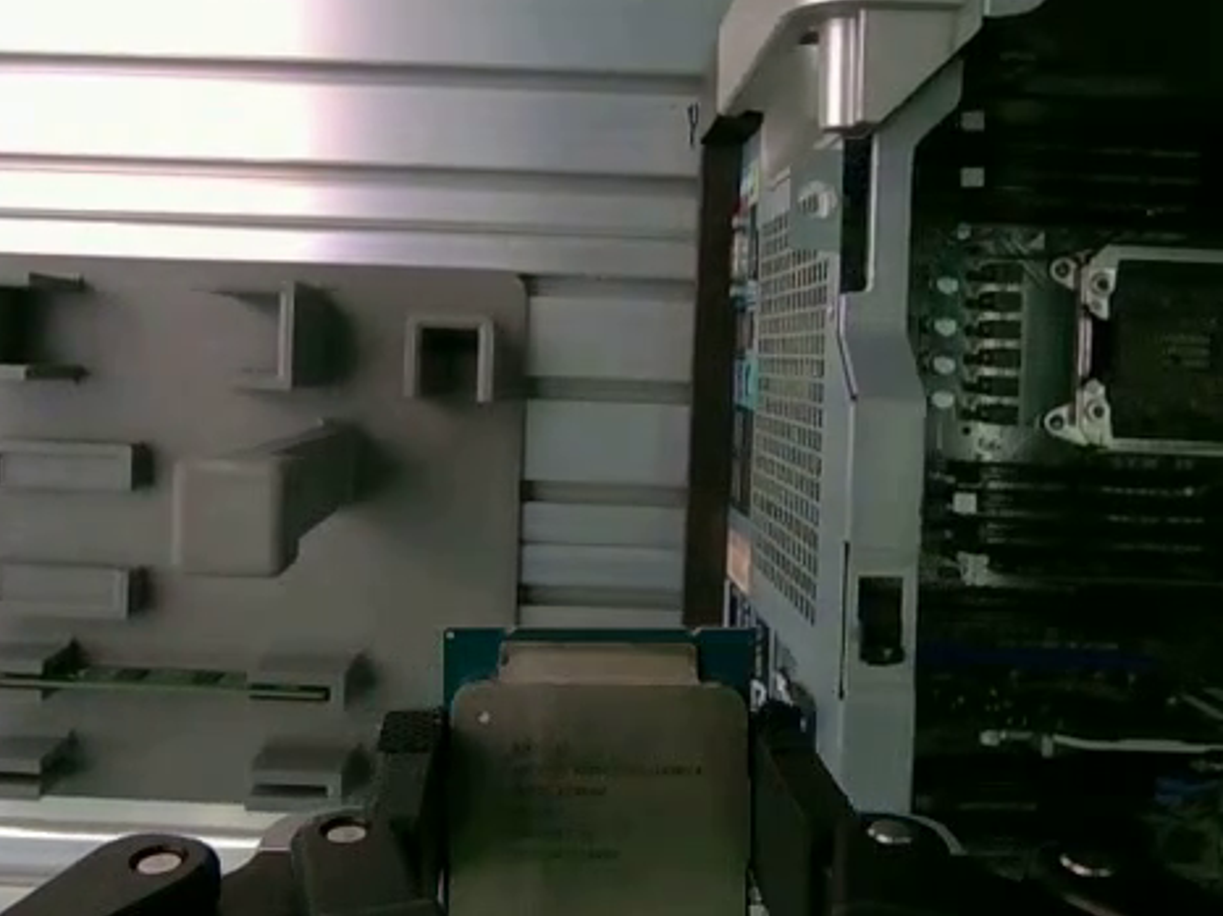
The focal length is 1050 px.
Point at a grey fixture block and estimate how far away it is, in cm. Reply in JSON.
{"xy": [250, 505], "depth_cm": 25.7}
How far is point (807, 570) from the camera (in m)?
0.269
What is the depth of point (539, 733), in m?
0.148
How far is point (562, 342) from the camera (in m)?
0.404
